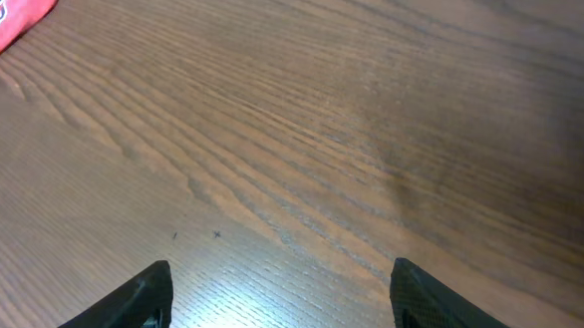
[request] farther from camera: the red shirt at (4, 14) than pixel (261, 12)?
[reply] yes
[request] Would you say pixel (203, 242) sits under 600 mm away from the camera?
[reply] yes
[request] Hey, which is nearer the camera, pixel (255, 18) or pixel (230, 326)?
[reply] Pixel (230, 326) is the nearer one.
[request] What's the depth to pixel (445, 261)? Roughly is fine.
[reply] 218 mm or so.
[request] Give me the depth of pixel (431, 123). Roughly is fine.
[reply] Its depth is about 245 mm.
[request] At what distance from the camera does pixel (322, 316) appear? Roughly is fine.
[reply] Approximately 225 mm.
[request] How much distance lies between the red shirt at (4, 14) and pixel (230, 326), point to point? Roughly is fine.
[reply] About 436 mm.
